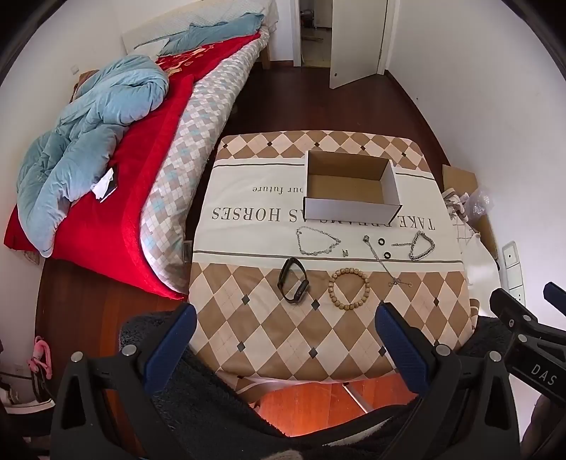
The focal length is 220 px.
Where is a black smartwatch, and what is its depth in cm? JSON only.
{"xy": [301, 289], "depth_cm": 35.9}
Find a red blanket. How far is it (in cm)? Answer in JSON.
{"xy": [109, 237], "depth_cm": 40.5}
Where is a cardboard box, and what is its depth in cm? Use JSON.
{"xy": [346, 187], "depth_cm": 45.2}
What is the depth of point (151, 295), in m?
0.83
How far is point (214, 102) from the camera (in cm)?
64.8
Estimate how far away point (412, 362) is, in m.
0.07
